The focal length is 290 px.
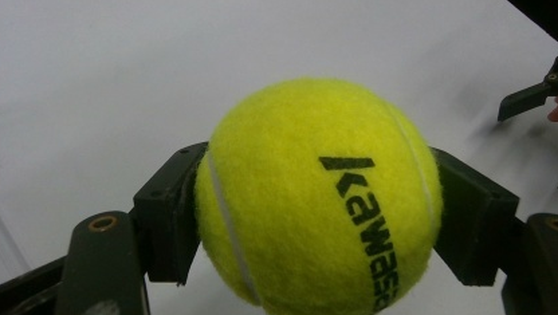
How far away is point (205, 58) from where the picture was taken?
0.243 metres

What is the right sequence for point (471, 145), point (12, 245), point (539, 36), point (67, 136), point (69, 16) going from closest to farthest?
1. point (12, 245)
2. point (67, 136)
3. point (69, 16)
4. point (471, 145)
5. point (539, 36)

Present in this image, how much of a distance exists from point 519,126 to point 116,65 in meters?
0.390

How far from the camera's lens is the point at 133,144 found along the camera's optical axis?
0.201 m

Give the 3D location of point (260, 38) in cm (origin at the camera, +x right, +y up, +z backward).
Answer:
(-1.7, 10.9, -26.5)

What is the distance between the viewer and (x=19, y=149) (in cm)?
18.2

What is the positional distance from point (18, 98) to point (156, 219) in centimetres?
20.2

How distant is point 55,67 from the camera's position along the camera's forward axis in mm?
208

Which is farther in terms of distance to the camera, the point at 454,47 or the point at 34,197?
the point at 454,47

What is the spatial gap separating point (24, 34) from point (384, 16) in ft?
1.087

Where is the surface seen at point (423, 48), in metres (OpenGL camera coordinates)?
(0.158, 0.119, -0.318)

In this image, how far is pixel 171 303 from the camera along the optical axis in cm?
17.0

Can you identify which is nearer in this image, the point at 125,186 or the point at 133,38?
the point at 125,186

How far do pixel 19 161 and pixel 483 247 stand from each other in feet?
0.788

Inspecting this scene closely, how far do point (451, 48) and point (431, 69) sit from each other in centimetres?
5.0

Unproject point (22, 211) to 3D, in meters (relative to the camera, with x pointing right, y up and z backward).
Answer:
(-0.153, -0.032, -0.170)

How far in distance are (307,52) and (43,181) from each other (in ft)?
0.749

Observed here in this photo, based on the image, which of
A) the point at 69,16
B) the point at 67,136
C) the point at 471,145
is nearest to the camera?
the point at 67,136

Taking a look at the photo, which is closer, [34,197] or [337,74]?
[34,197]

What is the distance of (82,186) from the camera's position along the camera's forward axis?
0.182 metres

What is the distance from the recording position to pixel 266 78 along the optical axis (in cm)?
25.0

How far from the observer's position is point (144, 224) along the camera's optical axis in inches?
2.69

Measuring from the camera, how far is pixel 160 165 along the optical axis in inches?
7.84
